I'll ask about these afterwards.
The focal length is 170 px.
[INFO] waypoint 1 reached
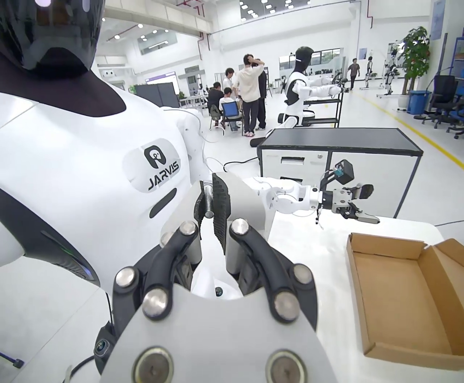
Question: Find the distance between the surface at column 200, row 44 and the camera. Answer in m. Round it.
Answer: The depth is 5.7 meters.

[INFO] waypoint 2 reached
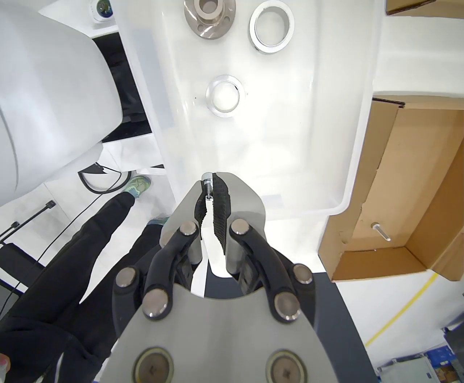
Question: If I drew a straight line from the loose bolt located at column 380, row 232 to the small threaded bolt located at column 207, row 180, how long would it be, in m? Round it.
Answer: Best guess: 0.4 meters.

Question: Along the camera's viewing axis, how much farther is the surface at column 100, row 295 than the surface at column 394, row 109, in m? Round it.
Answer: The surface at column 100, row 295 sits 0.4 meters further back.

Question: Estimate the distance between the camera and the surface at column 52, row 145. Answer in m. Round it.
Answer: Approximately 0.2 meters.

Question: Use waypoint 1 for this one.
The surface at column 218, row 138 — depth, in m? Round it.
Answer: About 3.8 meters.

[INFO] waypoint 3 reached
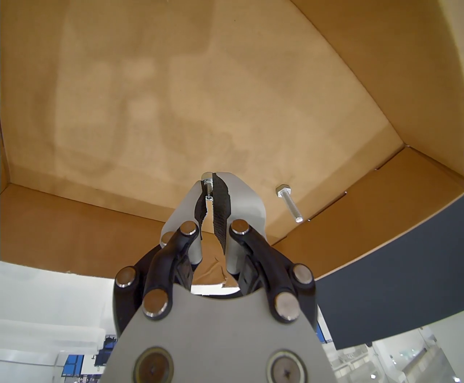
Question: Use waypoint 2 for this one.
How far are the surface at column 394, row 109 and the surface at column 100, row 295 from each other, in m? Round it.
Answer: ~0.9 meters

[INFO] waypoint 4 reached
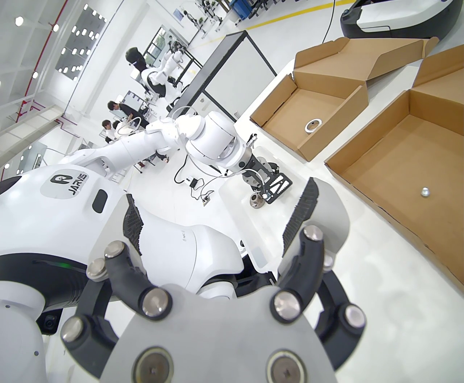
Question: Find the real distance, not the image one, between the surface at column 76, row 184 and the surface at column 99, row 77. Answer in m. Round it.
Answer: About 6.4 meters apart.

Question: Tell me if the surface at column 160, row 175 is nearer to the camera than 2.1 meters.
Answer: No

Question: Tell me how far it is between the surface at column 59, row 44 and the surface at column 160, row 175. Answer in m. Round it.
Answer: It's about 4.5 meters.

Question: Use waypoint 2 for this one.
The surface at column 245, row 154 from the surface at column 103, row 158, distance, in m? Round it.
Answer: They're about 0.7 meters apart.

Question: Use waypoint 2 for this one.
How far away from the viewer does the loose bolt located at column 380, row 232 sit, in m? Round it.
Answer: I'd estimate 0.3 meters.

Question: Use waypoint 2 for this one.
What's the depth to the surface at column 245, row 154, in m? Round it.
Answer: Maybe 0.3 meters.

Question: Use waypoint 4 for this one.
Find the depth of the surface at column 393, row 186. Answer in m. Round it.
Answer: Somewhere near 0.3 meters.

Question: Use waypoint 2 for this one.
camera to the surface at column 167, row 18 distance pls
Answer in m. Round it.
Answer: I'd estimate 0.2 meters.

